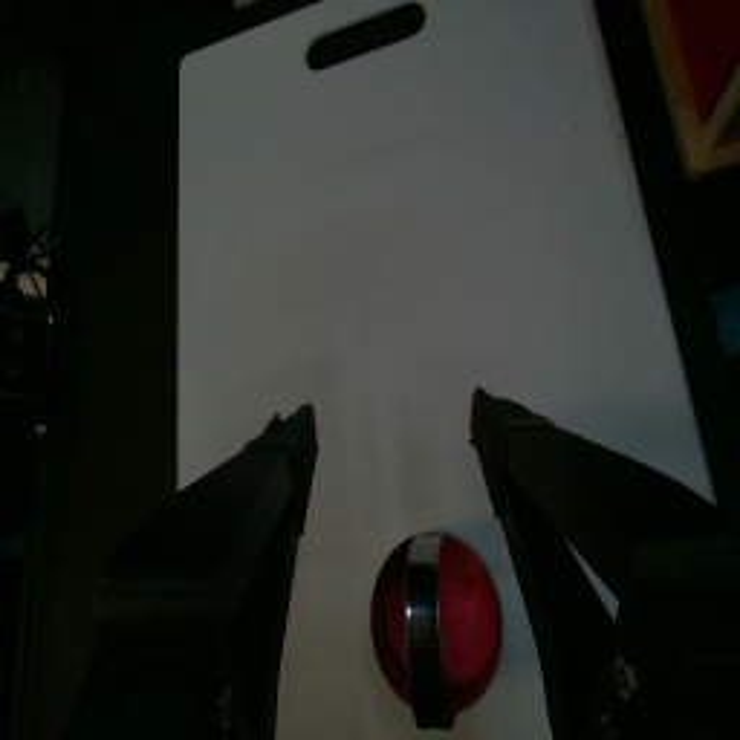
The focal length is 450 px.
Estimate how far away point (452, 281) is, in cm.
23.3
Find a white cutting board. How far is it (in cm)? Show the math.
Pixel: (380, 241)
Edge pixels: (180, 369), (680, 369)
Size in pixels = 680 - 180 = 500 px
Physical size ≈ 25.6 cm
Distance from the camera = focal length × physical size / size in pixels = 450 × 25.6 / 500 = 23.0 cm
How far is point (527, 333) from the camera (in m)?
0.219
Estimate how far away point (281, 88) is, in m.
0.286
